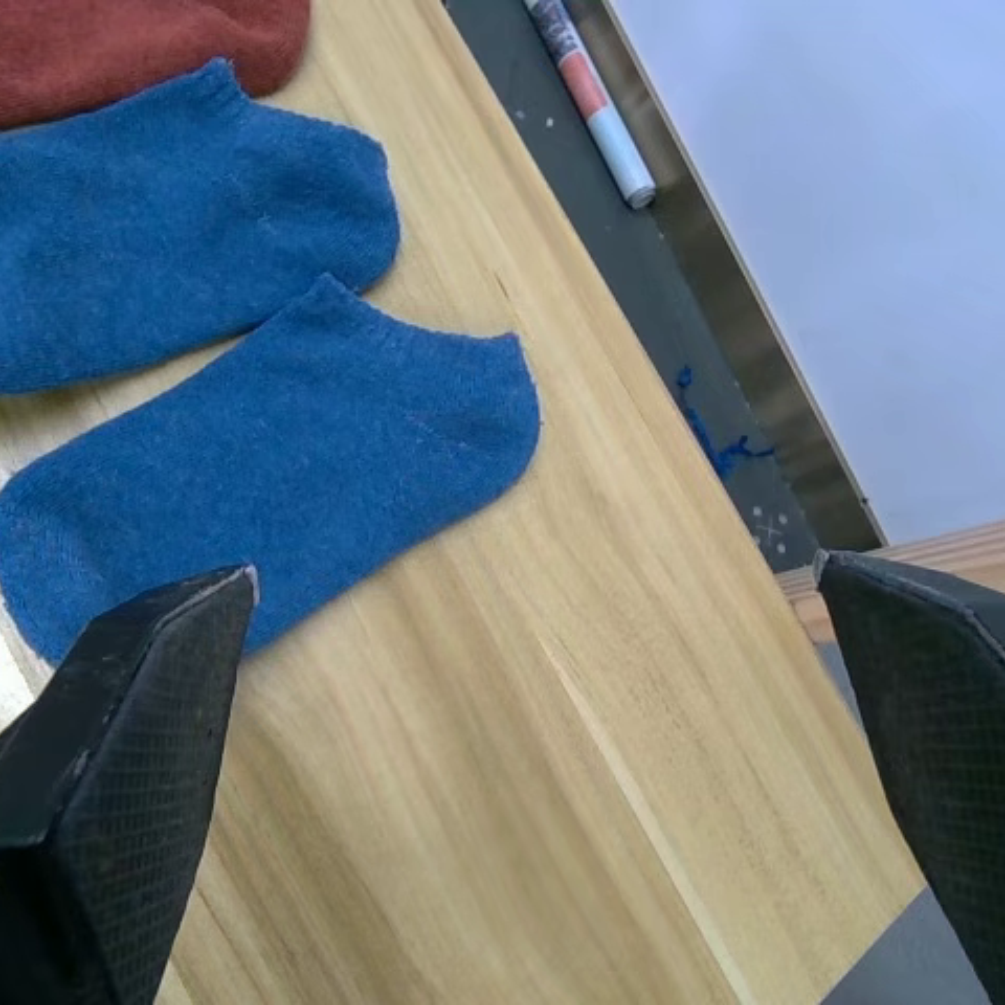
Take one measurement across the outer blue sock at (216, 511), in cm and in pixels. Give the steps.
True size ≈ 16.8 cm
Edges: (24, 633), (488, 340)
Apparent size = sqrt((488 - 24)^2 + (633 - 340)^2) = 549 px
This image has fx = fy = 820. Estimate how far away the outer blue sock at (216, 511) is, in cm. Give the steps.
Distance from the camera = focal length * true size / apparent size = 820 * 16.8 / 549 = 25.1 cm
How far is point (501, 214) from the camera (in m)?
0.318
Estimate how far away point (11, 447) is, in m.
0.216
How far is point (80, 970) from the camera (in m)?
0.062
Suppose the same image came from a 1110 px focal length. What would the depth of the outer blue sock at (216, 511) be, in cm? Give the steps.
Distance from the camera = focal length * true size / apparent size = 1110 * 16.8 / 549 = 34.0 cm
